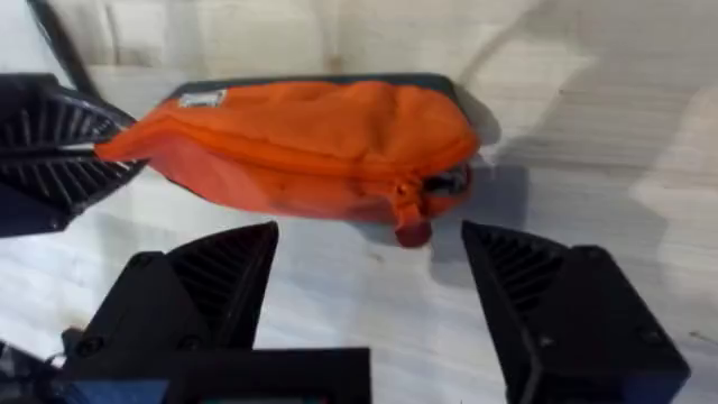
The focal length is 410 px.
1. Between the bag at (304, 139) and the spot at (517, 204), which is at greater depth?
spot at (517, 204)
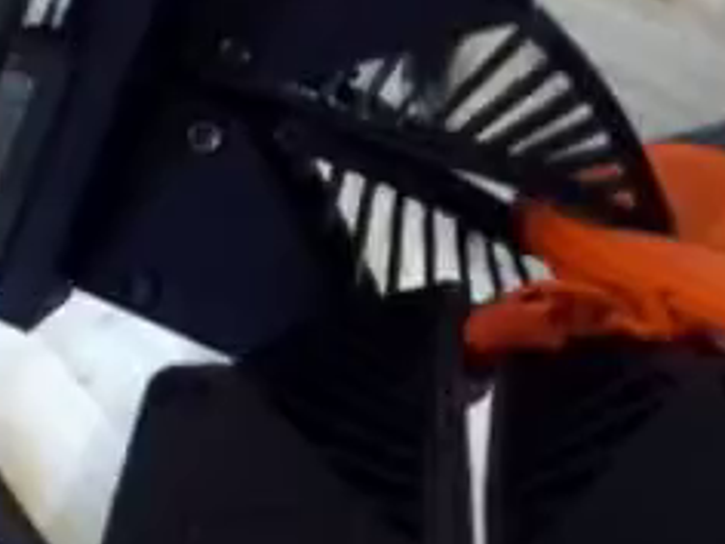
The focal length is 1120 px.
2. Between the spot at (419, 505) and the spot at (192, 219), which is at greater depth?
spot at (192, 219)
